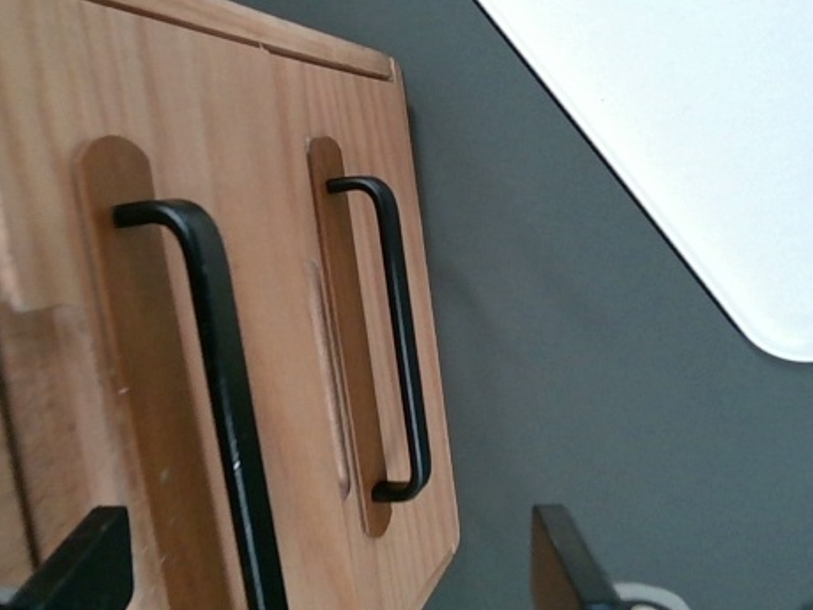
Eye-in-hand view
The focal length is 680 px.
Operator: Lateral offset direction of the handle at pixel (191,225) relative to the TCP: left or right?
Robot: left
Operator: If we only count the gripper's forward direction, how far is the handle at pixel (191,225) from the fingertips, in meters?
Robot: about 0.053 meters
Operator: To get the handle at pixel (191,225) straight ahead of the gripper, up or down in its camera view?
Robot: up
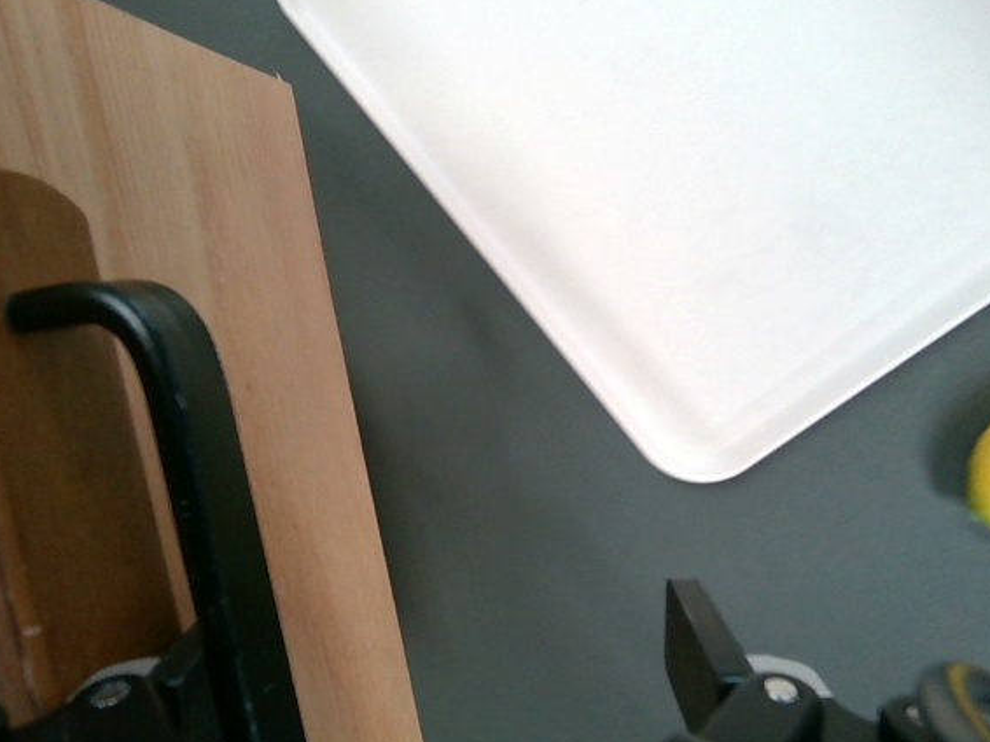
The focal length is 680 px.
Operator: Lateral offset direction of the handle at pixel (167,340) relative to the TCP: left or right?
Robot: left
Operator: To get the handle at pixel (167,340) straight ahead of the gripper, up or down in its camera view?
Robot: up
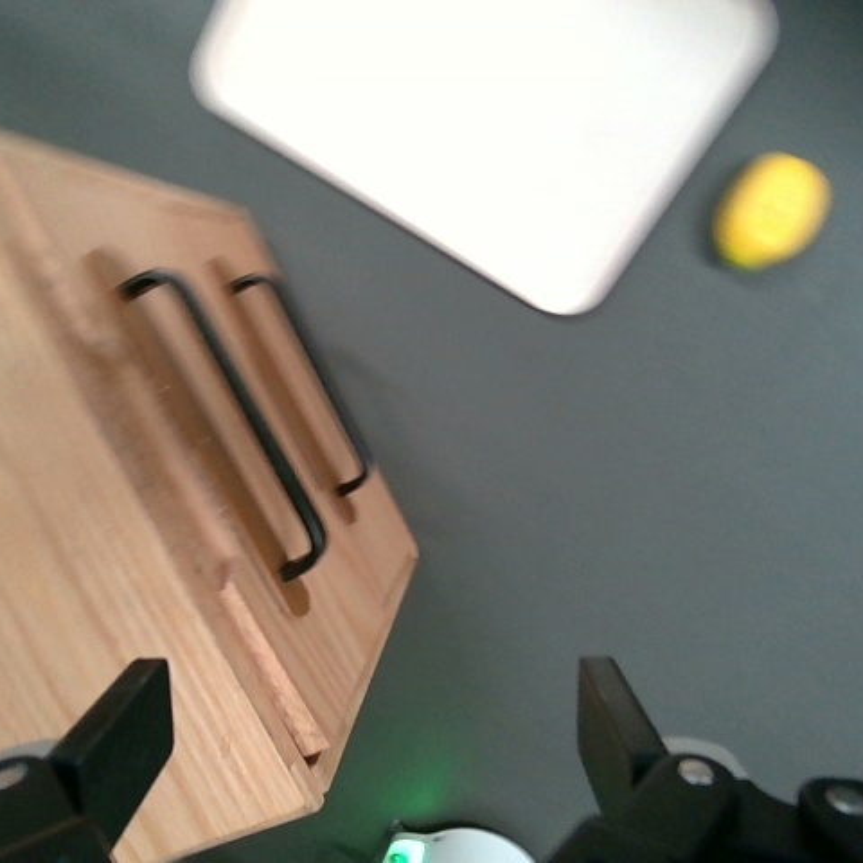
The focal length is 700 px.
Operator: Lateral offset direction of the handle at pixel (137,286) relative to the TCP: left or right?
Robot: left
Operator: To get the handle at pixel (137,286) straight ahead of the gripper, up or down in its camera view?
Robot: up
